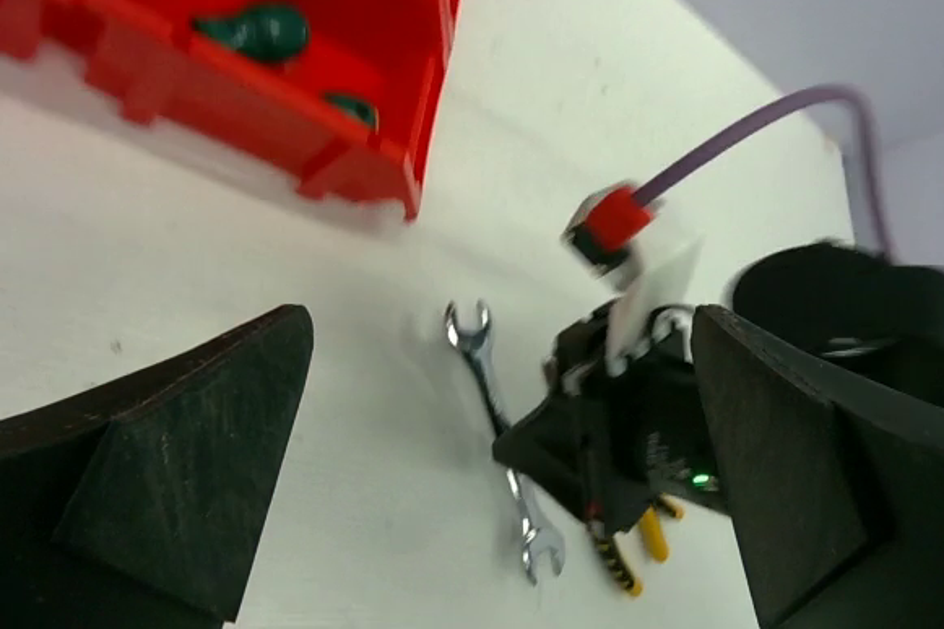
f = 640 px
| the wrench @ <484, 379> left-right relation to gripper | left |
| depth to the green handle @ <260, 28> (m) | 0.324 |
| sideways offset of the green handle @ <260, 28> from fingertips (m; count right as positive) | -0.130 |
| the wrench @ <484, 379> distance from viewpoint (m) | 0.385 |
